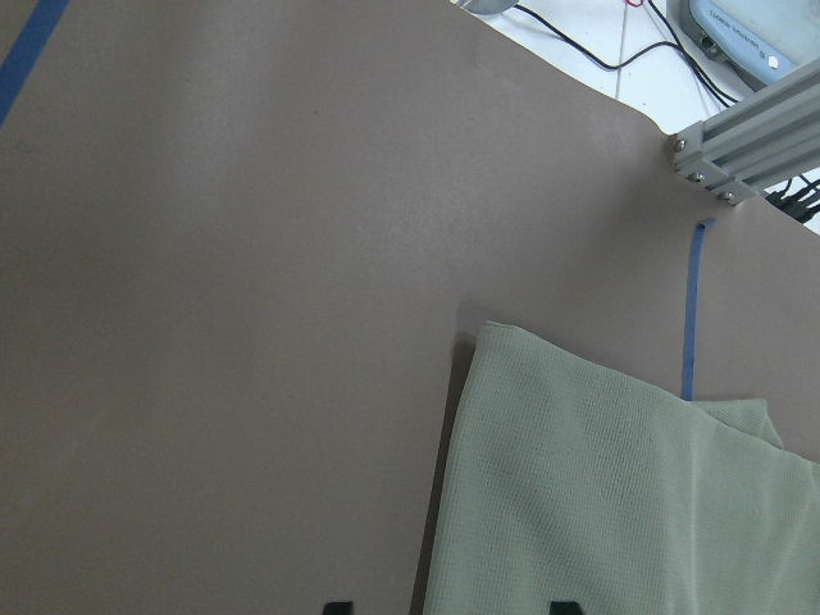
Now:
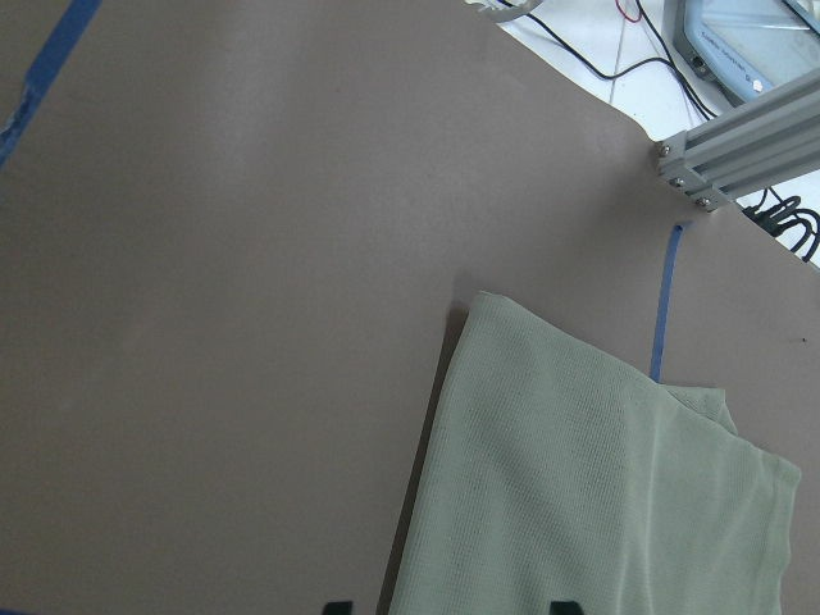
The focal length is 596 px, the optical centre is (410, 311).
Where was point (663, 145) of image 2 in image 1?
[677, 138]
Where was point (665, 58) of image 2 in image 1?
[672, 41]
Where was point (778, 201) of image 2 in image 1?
[806, 184]
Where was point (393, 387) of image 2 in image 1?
[396, 439]
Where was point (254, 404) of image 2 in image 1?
[238, 476]
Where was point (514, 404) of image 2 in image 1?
[533, 443]
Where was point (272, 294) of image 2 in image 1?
[252, 348]
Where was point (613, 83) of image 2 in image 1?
[618, 74]
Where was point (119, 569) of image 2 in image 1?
out of view
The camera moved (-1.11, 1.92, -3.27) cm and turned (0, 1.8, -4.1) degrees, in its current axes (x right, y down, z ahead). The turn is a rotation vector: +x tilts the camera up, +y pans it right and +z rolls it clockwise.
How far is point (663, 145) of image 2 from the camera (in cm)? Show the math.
Match in image 1: (677, 138)
Lens distortion: small
Without the rotation = (677, 138) rotated by (0, -1.8, 4.1) degrees = (666, 159)
Shift in y = 159 - 145 = 14 px
Pixels from centre = 159 - 311 = -152 px
Depth = (focal length * move down - pixels from centre * move ahead) / shift = (596 * 1.92 - (-152) * (-3.27)) / 14 = (1144.32 - 497.04) / 14 = 647.28 / 14 = 46.2 cm
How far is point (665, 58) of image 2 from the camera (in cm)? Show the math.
Match in image 1: (672, 41)
Lens distortion: small
Without the rotation = (672, 41) rotated by (0, -1.8, 4.1) degrees = (668, 63)
Shift in y = 63 - 58 = 5 px, too small to triangulate
Depth by eye ≈ 69.0 cm
